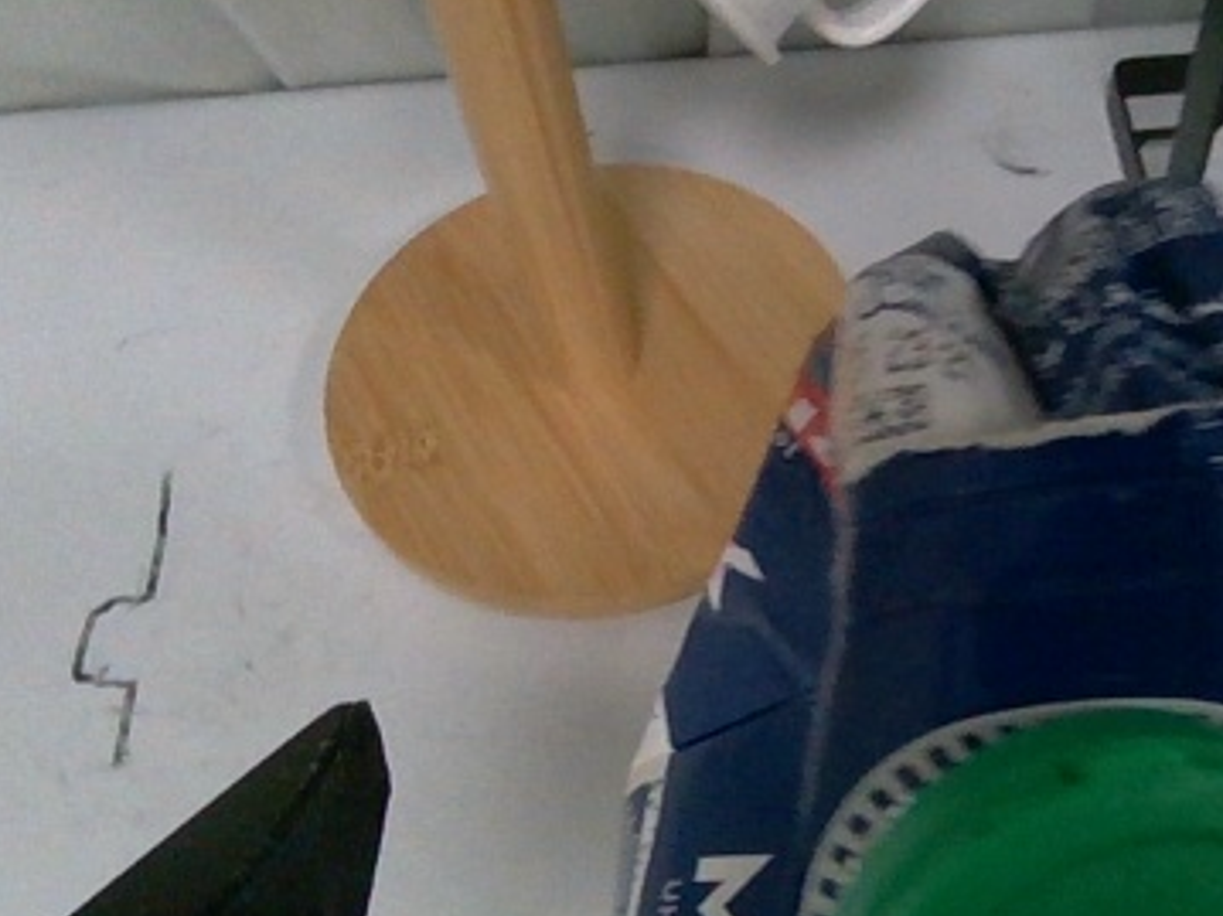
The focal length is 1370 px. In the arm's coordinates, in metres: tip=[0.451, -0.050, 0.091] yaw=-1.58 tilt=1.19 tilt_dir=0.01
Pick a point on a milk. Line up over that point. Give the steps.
Milk: pixel (1061, 750)
Going straight down, the gripper lands at: (909, 718)
Error right in the picture: about 0.003 m
Error up in the picture: about -0.022 m
Picture right, in the arm's axes = (cos(yaw), sin(yaw)) = (cos(-1.58), sin(-1.58)) = (-0.009, -1.000)
Picture up, in the arm's axes = (-sin(yaw), cos(yaw)) = (1.000, -0.009)
Move = error right * picture right + error up * picture up = 0.003 * (-0.009, -1.000) + (-0.022) * (1.000, -0.009) = (-0.022, -0.003) m
Target = tip + move = (0.451, -0.050) + (-0.022, -0.003) = (0.429, -0.053) m
Length of the move = sqrt((-0.022)^2 + (-0.003)^2) = 0.022 m
Lined up before the move (within 0.02 m)? 0.022 >= 0.02, so no
